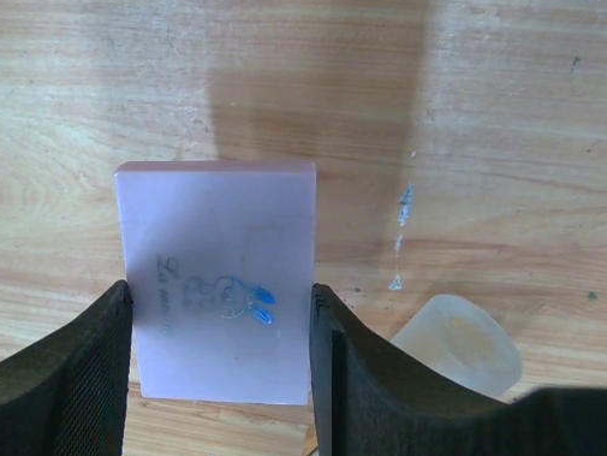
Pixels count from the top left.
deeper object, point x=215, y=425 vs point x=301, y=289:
Point x=215, y=425.
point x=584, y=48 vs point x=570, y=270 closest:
Point x=584, y=48.
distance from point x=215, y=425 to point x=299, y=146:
15.3 centimeters.
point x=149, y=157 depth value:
17.6 centimeters.
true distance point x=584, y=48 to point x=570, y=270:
7.3 centimeters.
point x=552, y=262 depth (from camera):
18.1 centimeters.
